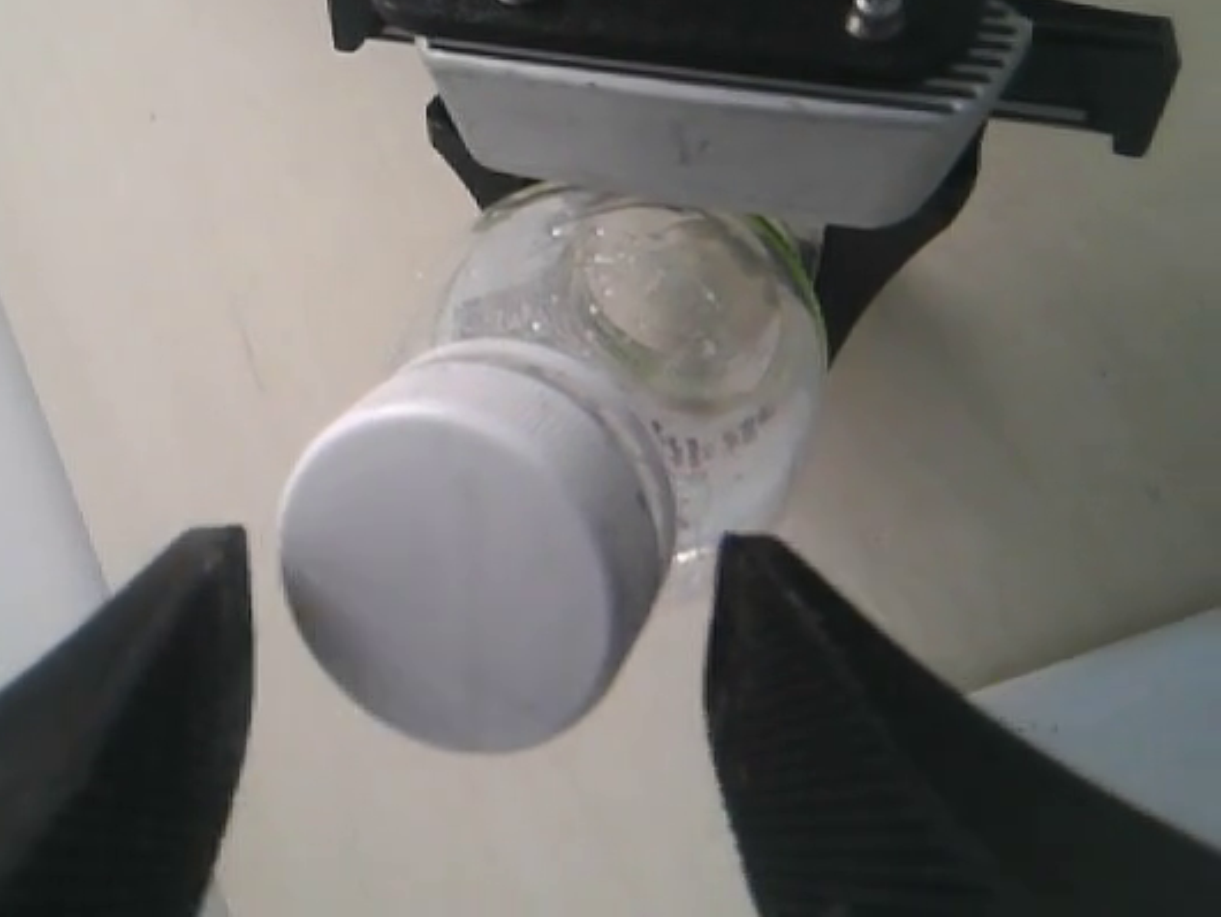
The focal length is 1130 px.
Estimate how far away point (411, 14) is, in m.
0.155
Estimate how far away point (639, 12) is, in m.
0.143
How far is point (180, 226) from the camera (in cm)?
48.3
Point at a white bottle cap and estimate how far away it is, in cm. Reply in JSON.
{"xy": [475, 531], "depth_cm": 11.5}
